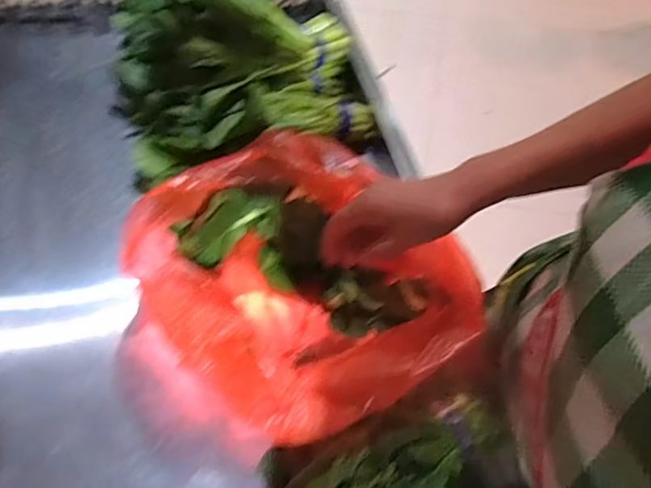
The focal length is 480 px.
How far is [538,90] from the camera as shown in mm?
1753

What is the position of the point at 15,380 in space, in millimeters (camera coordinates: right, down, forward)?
(-297, 131, 470)

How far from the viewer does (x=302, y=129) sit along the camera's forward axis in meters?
0.661

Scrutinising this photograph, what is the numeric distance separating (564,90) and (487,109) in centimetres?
28.2

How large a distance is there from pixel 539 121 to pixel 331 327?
1.517 metres

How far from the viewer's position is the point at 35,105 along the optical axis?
0.641 m

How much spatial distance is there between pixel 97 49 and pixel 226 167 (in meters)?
0.362

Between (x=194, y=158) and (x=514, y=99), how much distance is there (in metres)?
1.513

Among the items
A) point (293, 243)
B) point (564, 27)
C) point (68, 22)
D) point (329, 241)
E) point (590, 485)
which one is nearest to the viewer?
point (590, 485)

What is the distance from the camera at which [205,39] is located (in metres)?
0.579

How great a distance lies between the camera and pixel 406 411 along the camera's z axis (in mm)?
498

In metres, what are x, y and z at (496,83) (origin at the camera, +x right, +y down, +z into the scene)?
(0.634, -0.594, 1.764)

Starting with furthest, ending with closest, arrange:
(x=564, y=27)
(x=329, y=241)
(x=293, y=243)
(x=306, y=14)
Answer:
1. (x=564, y=27)
2. (x=306, y=14)
3. (x=293, y=243)
4. (x=329, y=241)

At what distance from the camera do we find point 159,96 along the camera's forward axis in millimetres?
607

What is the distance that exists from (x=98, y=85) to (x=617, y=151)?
0.639 meters

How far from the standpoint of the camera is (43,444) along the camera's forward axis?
0.460 m

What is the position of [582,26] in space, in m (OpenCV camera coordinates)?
(0.922, -0.777, 1.697)

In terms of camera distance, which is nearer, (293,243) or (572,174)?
(572,174)

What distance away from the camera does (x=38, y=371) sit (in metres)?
0.479

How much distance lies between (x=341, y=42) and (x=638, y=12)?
4.993 ft

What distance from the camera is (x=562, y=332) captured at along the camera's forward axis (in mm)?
257

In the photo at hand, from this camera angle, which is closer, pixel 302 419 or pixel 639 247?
pixel 639 247

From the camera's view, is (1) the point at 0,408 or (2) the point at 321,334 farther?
(2) the point at 321,334
